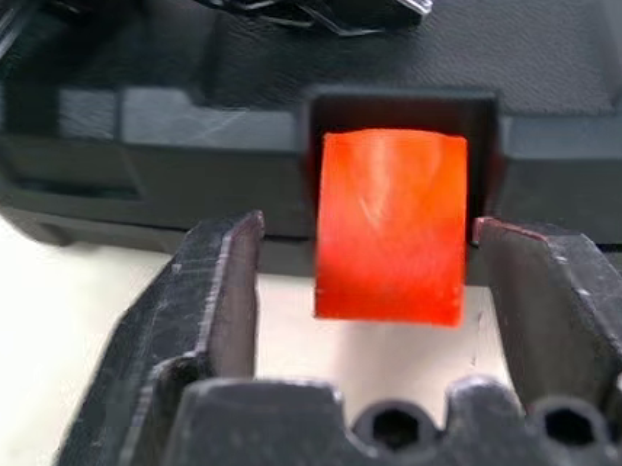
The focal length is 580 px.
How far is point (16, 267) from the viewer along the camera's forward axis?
0.627 ft

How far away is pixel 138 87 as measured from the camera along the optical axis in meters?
0.131

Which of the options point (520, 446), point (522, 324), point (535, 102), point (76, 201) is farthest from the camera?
point (76, 201)

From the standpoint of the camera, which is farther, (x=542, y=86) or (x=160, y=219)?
(x=160, y=219)

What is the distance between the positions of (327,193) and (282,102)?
2.2cm

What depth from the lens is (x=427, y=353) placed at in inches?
6.24

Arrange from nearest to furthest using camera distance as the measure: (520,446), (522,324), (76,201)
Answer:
(520,446)
(522,324)
(76,201)

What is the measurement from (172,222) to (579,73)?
0.103 m

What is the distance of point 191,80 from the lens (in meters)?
0.130

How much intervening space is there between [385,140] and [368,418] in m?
0.073

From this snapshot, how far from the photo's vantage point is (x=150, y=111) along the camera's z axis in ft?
0.423

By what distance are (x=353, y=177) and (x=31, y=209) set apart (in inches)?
3.60

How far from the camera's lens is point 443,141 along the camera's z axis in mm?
120

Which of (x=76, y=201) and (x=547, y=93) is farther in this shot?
(x=76, y=201)

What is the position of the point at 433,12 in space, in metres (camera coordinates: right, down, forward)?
(0.028, -0.051, 0.130)

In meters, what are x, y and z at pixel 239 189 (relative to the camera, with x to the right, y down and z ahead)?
(-0.016, -0.010, 0.135)

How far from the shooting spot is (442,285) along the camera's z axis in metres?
0.118

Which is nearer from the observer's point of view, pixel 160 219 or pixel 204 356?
pixel 204 356

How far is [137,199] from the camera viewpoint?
14.6 centimetres

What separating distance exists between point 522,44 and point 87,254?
0.474 feet

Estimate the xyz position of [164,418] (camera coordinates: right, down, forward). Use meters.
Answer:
(-0.015, 0.020, 0.063)

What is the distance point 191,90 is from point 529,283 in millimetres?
84

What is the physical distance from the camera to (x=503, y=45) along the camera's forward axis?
4.80 inches
